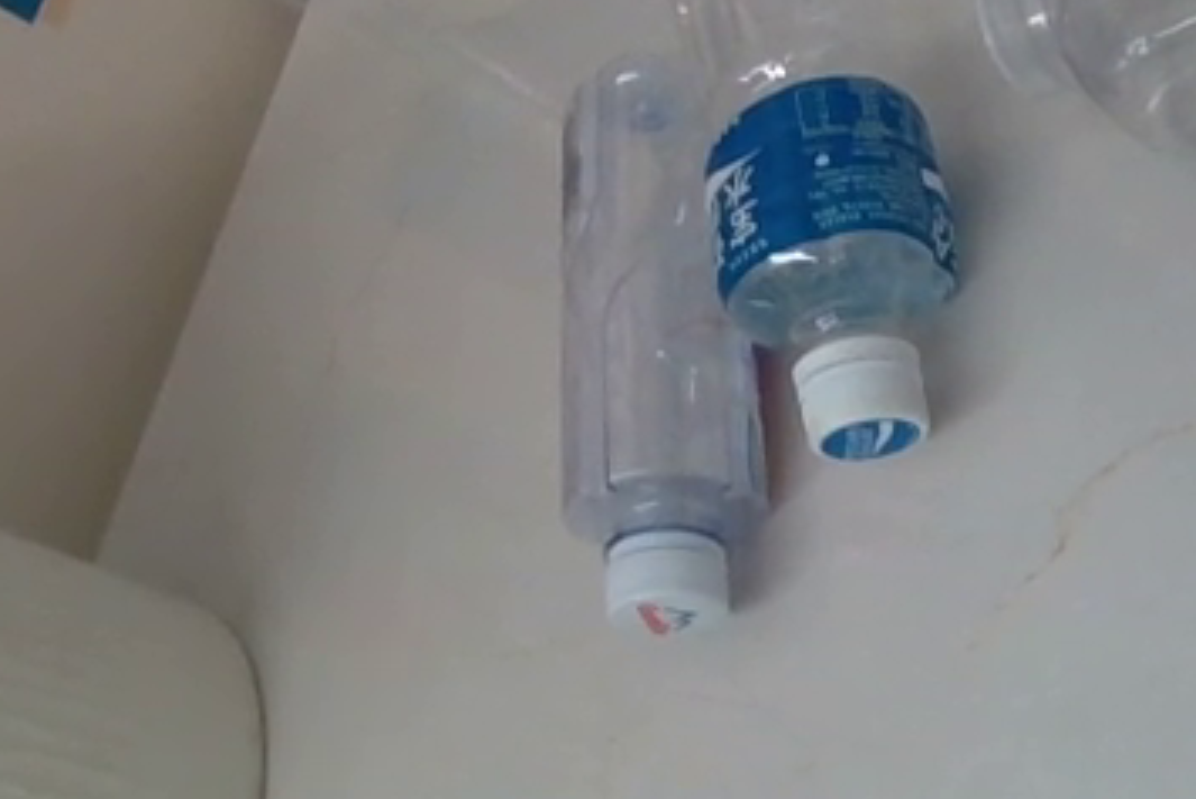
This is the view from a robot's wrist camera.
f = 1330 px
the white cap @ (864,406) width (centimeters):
2.9
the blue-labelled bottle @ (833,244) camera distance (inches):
12.7
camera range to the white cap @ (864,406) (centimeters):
31.5
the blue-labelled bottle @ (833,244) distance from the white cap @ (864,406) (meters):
0.040
